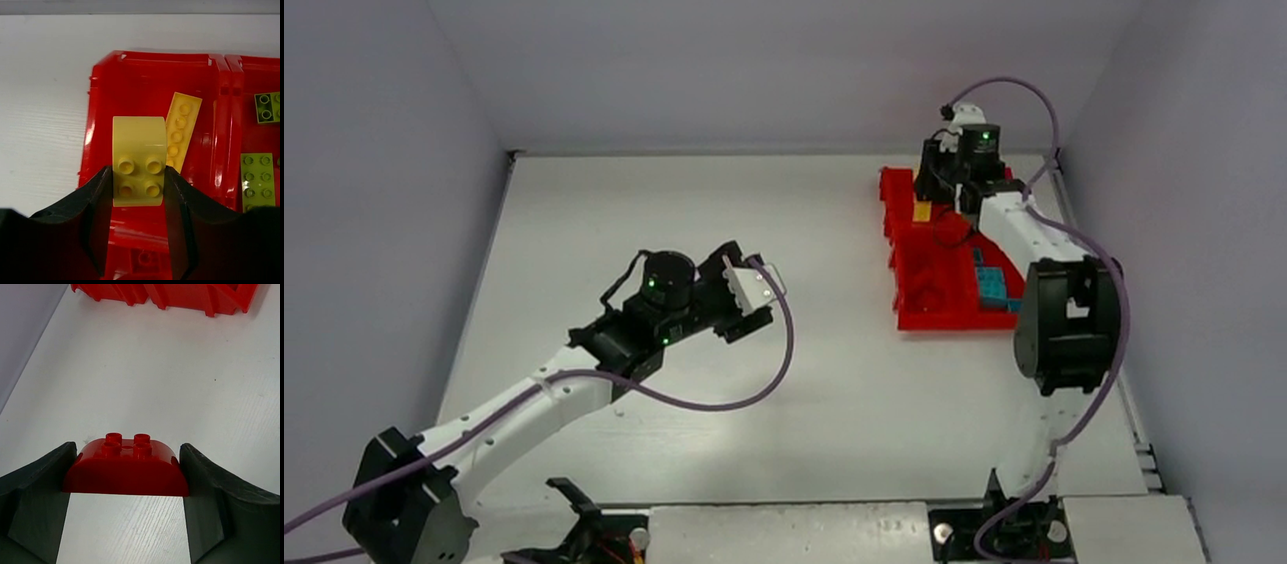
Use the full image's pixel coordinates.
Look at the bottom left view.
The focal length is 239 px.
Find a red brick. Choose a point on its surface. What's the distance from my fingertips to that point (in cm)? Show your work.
Where the fingertips would meet: at (125, 449), depth ≈ 14.9 cm
Red brick: at (125, 469), depth ≈ 11.3 cm
Ahead = object depth − fingertip depth = 11.3 − 14.9 = -3.6 cm
Right of the fingertips ≈ 0.1 cm
Down from the fingertips ≈ 0.6 cm
Straight-line distance = √(ahead² + right² + down²) = √((-3.6)² + 0.1² + 0.6²) = 3.7 cm
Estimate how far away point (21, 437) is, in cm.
48.5
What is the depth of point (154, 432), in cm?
35.9
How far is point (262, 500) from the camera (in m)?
0.06
